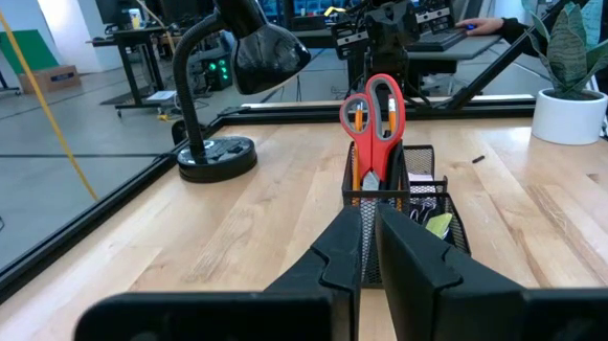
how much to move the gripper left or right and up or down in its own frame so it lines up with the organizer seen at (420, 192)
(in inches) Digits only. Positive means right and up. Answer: +3.2, -4.1
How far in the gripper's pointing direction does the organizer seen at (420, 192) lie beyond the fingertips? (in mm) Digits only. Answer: 230
